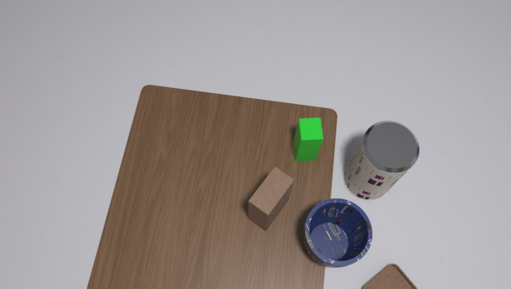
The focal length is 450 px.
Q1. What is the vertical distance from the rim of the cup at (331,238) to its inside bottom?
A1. ~7 cm

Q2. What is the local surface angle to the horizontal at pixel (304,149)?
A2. ~90°

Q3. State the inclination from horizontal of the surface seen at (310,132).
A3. ~0°

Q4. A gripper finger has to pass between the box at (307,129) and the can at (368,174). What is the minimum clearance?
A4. ~4 cm

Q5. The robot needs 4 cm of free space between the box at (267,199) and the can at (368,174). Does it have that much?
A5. yes

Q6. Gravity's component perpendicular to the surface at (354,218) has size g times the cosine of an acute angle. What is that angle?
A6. ~85°

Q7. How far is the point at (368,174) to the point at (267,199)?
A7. ~13 cm

